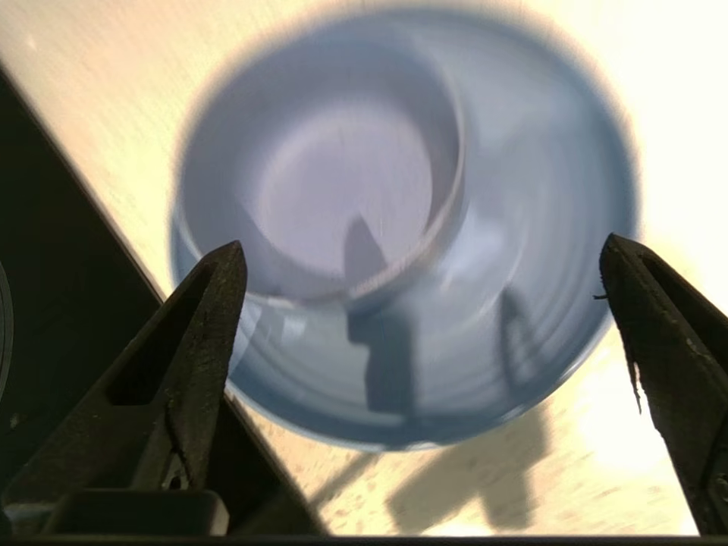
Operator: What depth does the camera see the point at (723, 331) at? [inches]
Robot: 3.2
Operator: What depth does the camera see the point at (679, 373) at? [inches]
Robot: 3.3
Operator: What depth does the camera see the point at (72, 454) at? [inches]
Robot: 2.6
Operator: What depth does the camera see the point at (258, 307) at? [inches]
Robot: 8.9
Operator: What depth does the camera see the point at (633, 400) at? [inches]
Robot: 7.1
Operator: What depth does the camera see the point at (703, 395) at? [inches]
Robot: 3.0
